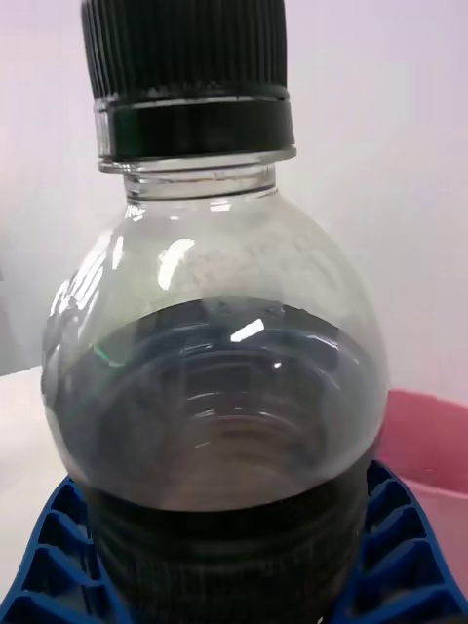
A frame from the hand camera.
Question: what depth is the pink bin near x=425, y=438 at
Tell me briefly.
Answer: Roughly 16 inches from the viewpoint.

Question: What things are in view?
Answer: A capped bottle of dark liquid, blue gripper fingers, and a pink container.

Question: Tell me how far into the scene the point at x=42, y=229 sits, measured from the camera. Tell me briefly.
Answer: Estimated at 38 inches.

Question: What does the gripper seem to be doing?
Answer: It seems to be grasping or holding a bottle, perhaps to pick it up or move it.

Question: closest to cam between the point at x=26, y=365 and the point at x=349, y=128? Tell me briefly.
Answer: The nearer one is the point at x=349, y=128.

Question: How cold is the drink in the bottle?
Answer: Can't tell from a photo.

